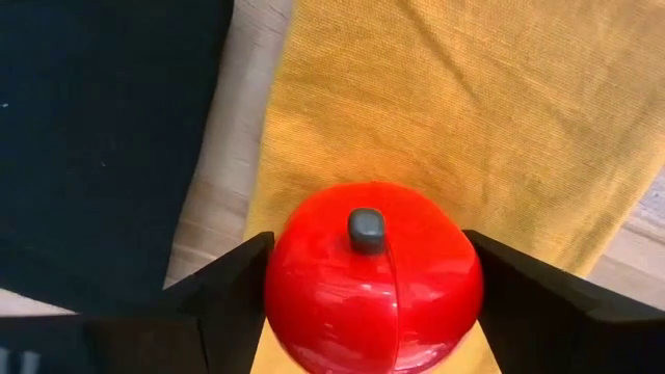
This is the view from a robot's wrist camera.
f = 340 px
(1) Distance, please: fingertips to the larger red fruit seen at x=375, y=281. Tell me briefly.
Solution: Looks like 3.6 cm.
